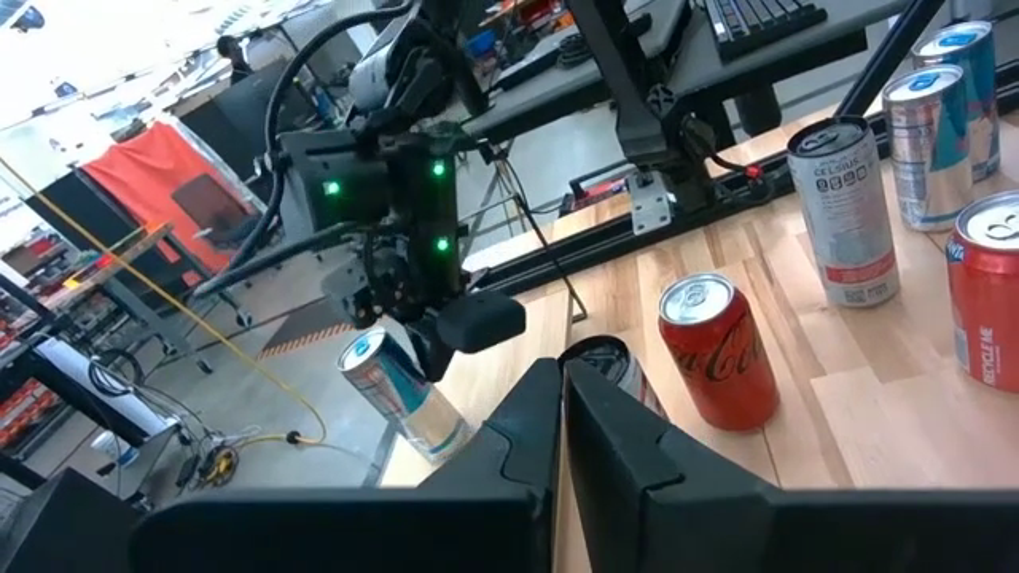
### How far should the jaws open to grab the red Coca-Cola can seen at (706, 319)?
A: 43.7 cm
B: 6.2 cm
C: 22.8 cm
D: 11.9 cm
B

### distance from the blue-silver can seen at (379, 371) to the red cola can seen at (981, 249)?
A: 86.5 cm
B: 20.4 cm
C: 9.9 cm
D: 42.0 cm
D

